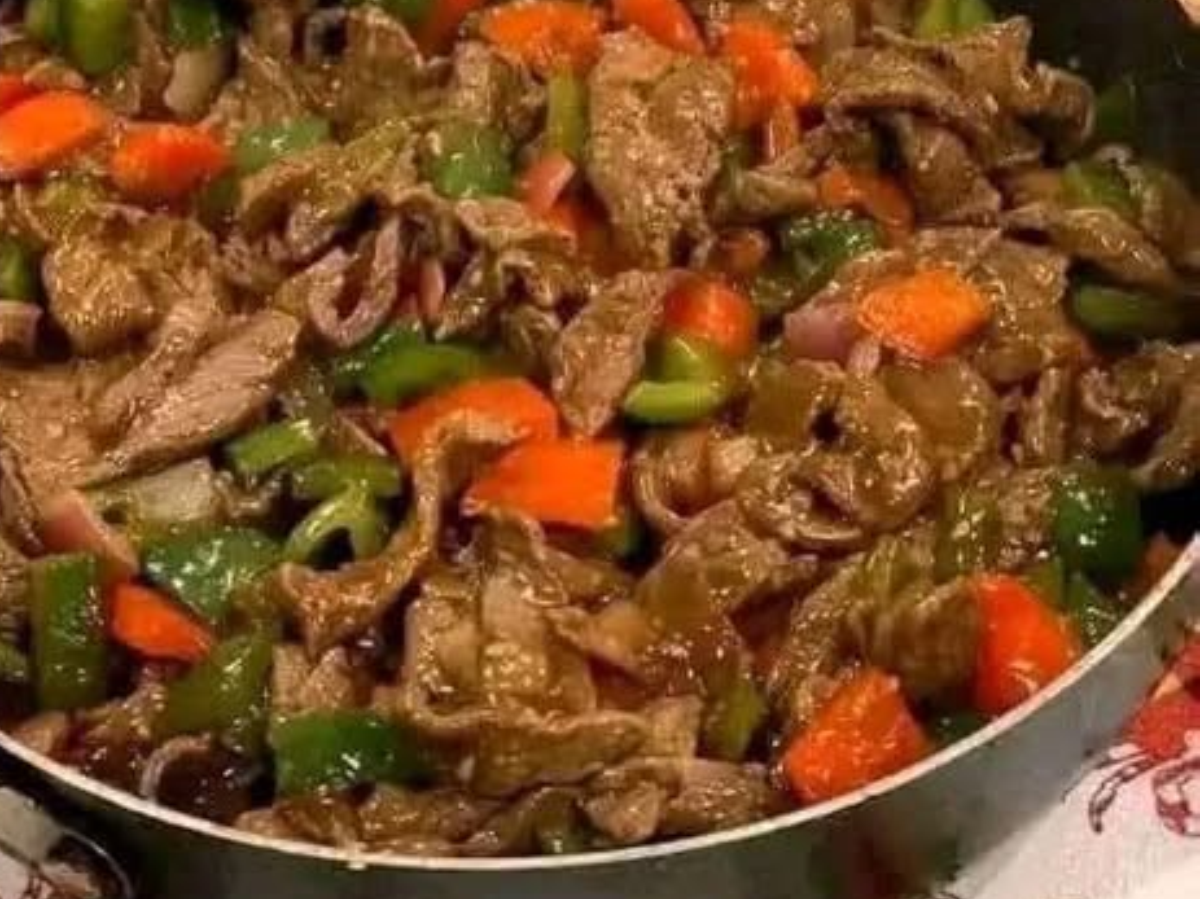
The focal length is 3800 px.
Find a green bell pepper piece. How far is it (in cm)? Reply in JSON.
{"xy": [343, 752], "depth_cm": 75.4}
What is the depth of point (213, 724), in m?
0.769
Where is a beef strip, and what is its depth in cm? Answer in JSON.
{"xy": [405, 550], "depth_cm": 78.5}
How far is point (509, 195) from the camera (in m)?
0.856
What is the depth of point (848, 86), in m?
0.870
